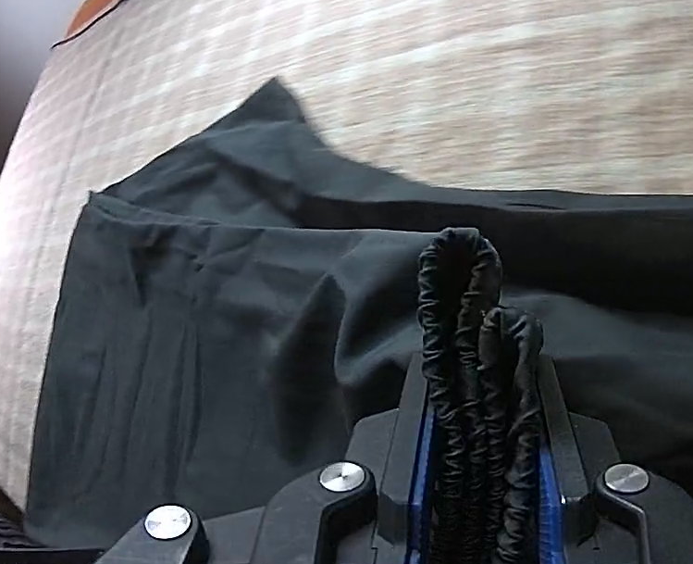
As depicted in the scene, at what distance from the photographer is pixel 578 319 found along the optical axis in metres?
0.159

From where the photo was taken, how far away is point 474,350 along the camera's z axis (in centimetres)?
9.9

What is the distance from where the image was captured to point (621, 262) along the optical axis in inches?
6.18

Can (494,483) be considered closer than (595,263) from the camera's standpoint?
Yes

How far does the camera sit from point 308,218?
0.259 m

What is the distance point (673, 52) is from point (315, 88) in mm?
192

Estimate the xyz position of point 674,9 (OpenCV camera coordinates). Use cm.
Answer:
(13.6, -11.5, 19.5)

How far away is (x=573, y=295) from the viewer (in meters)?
0.168

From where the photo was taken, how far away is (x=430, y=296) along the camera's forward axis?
0.102 meters

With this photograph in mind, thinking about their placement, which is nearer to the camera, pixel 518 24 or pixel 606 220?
pixel 606 220

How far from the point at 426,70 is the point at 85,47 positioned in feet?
1.713

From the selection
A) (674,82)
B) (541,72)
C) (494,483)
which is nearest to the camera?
(494,483)

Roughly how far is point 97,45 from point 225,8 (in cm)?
25.9

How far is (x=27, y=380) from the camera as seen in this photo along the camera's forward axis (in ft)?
1.440

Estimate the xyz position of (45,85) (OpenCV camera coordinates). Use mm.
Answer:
(-420, -244, 672)

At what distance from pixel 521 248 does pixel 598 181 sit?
0.181 feet

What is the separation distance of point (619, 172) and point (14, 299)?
21.17 inches

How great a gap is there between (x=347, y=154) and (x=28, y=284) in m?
0.376

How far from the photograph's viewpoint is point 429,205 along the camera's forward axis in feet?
0.708

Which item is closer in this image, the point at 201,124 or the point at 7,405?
the point at 201,124

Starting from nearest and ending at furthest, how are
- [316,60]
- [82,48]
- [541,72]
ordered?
1. [541,72]
2. [316,60]
3. [82,48]

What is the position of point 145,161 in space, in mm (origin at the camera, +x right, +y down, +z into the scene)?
(-151, -84, 402)

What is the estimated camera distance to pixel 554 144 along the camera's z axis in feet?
0.705
